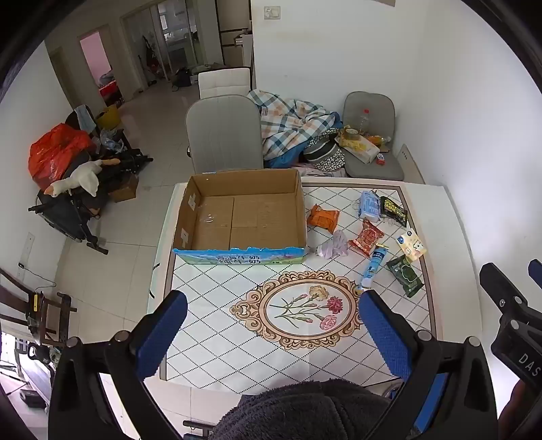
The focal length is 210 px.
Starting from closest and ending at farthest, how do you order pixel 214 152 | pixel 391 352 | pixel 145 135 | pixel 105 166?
1. pixel 391 352
2. pixel 214 152
3. pixel 105 166
4. pixel 145 135

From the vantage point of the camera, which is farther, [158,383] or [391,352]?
[158,383]

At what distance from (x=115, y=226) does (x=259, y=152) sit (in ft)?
4.797

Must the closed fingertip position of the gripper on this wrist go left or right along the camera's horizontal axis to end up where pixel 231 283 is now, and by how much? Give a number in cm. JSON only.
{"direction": "left", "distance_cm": 10.9}

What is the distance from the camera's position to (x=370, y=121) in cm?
111.0

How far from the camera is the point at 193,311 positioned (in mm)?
503

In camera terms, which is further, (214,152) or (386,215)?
(214,152)

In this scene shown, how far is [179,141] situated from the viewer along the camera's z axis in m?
1.968

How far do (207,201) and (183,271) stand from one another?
0.243m

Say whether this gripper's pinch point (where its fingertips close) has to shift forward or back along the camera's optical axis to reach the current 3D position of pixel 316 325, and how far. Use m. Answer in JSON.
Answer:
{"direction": "forward", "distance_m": 0.350}

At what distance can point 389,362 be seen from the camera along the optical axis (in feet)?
0.234

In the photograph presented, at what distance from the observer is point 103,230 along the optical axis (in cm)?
145.4

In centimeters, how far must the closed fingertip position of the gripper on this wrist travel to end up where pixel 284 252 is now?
34.5

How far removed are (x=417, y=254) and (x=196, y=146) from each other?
107.0 centimetres

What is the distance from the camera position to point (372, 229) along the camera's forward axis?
579 millimetres

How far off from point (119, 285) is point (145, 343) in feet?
5.384

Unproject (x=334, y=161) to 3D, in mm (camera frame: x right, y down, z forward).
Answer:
(375, -419, 1172)

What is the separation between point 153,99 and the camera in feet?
9.002

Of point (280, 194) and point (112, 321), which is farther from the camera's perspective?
point (112, 321)

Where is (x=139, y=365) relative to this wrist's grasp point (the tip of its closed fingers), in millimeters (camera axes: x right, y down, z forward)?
(-52, 18, -74)

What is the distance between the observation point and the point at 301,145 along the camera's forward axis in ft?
3.514

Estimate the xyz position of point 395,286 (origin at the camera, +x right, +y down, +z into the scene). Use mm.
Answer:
(360, 165, 515)

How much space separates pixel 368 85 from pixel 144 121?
2.927 meters

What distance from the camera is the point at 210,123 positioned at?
881 mm

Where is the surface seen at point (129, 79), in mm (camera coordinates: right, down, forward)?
(-2929, -3098, 2624)

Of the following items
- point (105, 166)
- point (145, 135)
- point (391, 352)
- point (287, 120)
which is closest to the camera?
point (391, 352)

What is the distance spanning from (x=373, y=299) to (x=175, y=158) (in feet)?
7.014
